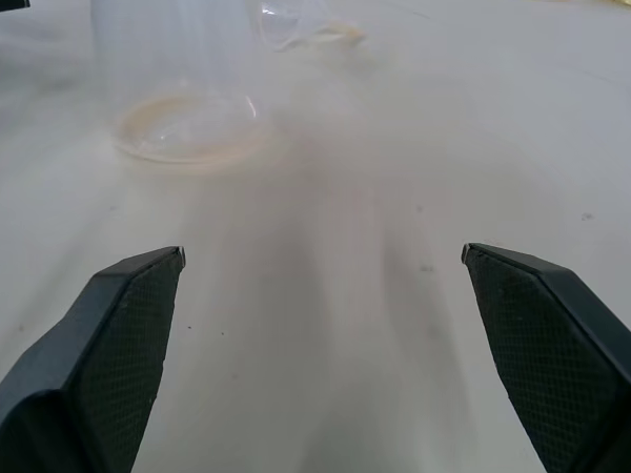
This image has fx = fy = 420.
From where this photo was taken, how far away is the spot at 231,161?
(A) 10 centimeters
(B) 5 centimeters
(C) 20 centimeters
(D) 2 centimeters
(C) 20 centimeters
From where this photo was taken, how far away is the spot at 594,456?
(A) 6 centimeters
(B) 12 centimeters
(A) 6 centimeters
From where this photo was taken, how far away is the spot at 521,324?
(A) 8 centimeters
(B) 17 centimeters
(A) 8 centimeters
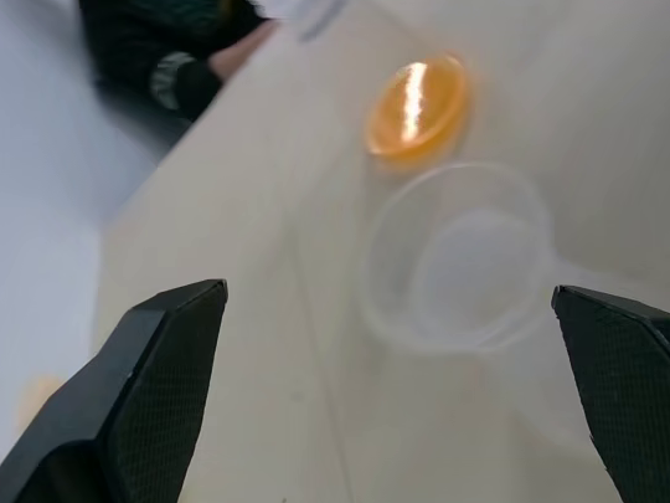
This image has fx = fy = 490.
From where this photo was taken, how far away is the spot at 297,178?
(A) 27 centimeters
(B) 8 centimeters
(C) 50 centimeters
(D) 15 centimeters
(C) 50 centimeters
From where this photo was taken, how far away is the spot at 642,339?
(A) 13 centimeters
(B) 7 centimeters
(B) 7 centimeters
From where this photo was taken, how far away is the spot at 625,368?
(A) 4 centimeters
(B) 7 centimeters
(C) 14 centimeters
(B) 7 centimeters
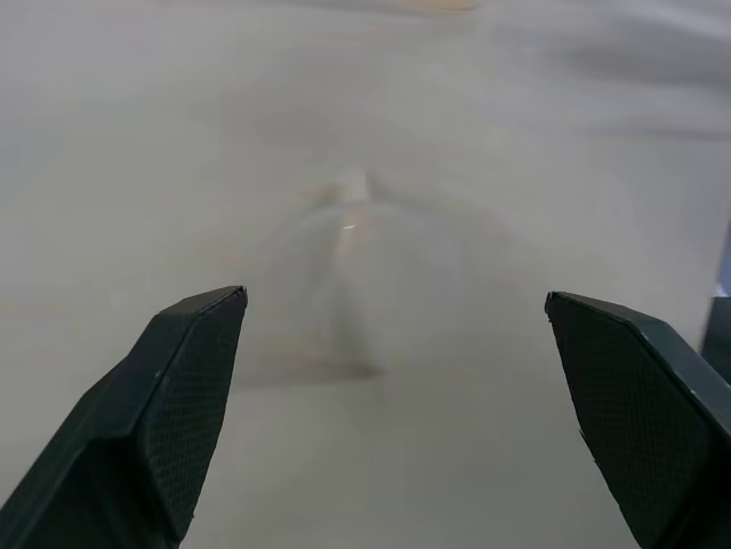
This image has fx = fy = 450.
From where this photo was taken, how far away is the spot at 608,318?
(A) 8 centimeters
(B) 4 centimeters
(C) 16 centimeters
(A) 8 centimeters
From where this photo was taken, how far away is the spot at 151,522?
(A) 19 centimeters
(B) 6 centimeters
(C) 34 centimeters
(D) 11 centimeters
(B) 6 centimeters
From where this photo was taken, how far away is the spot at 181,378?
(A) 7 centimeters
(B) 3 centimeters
(A) 7 centimeters
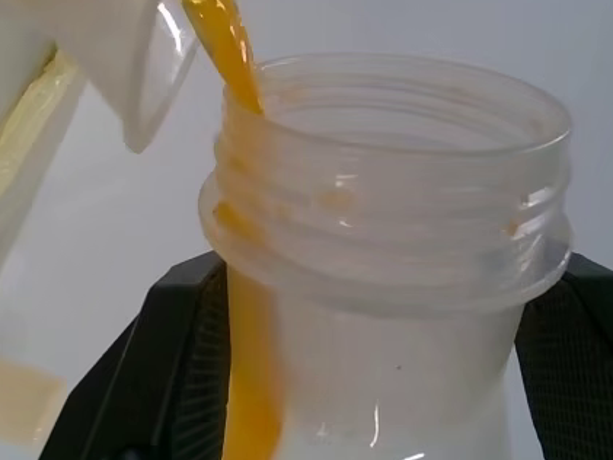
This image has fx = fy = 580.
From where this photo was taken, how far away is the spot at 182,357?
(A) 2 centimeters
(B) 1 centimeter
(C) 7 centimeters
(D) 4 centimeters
(C) 7 centimeters
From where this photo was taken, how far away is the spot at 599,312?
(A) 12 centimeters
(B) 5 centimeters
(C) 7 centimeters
(C) 7 centimeters
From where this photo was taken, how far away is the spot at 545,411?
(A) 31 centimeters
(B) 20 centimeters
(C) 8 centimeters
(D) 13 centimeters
(C) 8 centimeters
